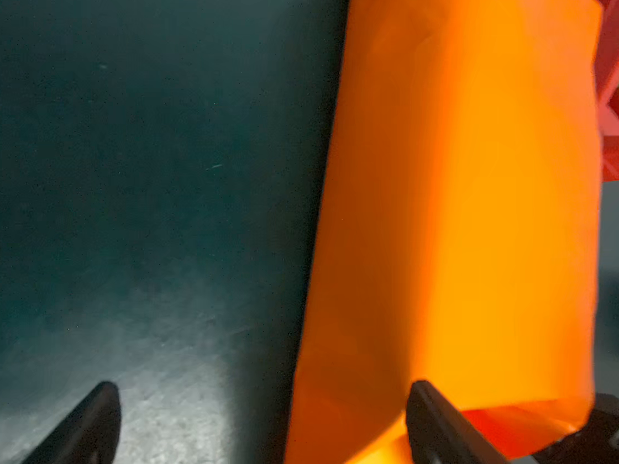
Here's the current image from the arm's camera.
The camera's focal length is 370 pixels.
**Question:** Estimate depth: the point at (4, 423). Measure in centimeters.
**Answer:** Approx. 12.4 centimeters.

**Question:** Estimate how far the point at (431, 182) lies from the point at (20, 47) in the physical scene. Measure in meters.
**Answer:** Approx. 0.162 meters.

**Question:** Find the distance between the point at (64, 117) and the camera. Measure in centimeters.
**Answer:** Approx. 12.9 centimeters.

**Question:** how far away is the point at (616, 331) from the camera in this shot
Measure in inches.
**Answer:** Approx. 18.2 inches.

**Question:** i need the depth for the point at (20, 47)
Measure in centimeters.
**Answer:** Approx. 11.9 centimeters.

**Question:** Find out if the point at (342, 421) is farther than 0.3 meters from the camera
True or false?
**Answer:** False.

